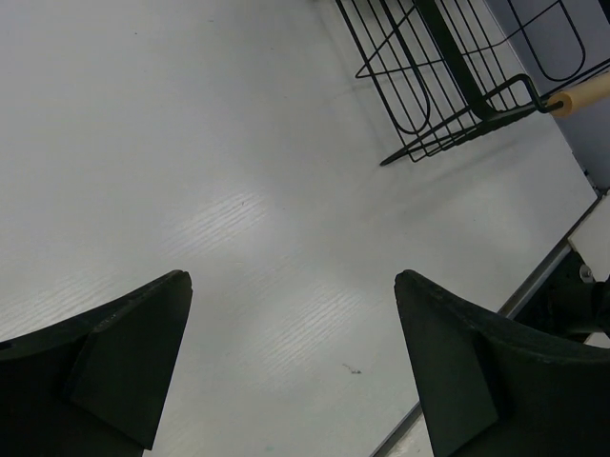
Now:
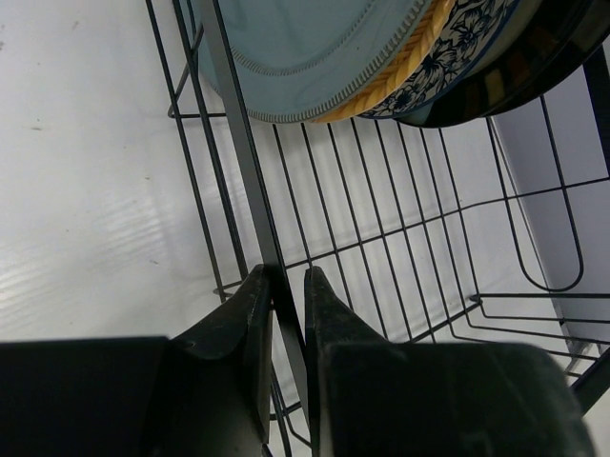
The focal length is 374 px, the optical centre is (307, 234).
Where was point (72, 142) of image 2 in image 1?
[235, 28]
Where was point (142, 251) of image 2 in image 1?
[282, 87]
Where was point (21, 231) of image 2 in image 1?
[221, 74]
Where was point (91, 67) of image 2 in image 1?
out of view
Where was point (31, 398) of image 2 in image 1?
on the gripper
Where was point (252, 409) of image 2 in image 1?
on the gripper
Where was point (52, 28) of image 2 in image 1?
out of view
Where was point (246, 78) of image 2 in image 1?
out of view
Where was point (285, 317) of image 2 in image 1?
moved
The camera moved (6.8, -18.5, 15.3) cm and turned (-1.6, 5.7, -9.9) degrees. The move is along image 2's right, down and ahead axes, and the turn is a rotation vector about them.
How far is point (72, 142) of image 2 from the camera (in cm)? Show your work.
Match in image 1: (235, 28)
Lens distortion: small
Without the rotation = (235, 28) rotated by (1.6, -5.7, 9.9) degrees = (233, -3)
Shift in x = 233 - 72 = 161 px
Pixels from centre = 233 - 307 = -74 px
Depth = (focal length * move right - pixels from centre * move ahead) / shift = (374 * 6.8 - (-74) * 15.3) / 161 = (2543.2 - (-1132.2)) / 161 = 3675.4 / 161 = 22.8 cm
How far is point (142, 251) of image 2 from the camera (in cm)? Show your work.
Match in image 1: (282, 87)
Lens distortion: small
Without the rotation = (282, 87) rotated by (1.6, -5.7, 9.9) degrees = (271, 68)
Shift in y = 68 - 251 = -183 px
Pixels from centre = 68 - 234 = -166 px
Depth = (focal length * move down - pixels from centre * move ahead) / shift = (374 * (-18.5) - (-166) * 15.3) / (-183) = (-6919 - (-2539.8)) / (-183) = -4379.2 / (-183) = 23.9 cm
